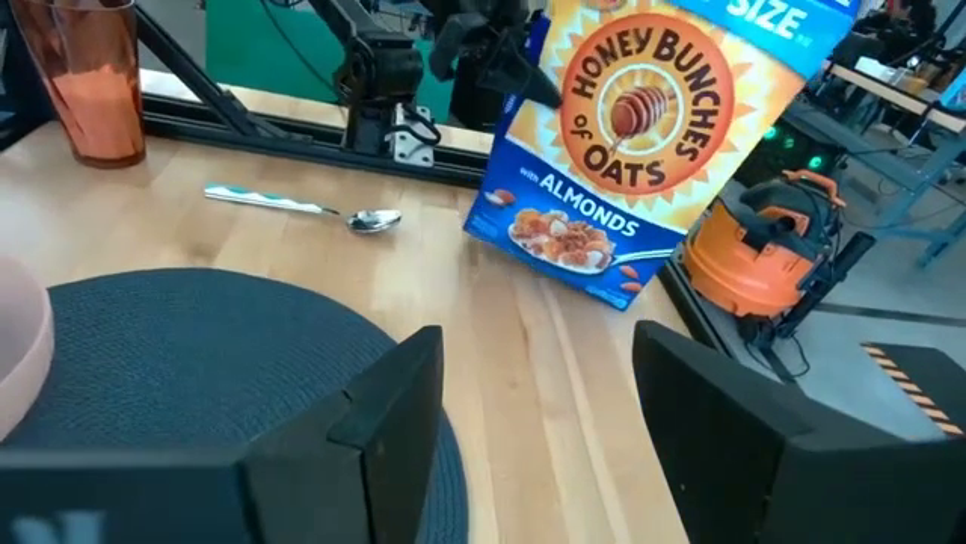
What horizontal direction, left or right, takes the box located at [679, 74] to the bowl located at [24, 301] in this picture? left
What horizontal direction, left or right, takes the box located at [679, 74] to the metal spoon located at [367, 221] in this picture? left
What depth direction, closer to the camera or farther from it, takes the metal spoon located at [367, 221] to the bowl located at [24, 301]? closer
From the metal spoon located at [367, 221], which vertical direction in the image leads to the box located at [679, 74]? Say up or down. up
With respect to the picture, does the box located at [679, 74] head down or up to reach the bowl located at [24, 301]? down
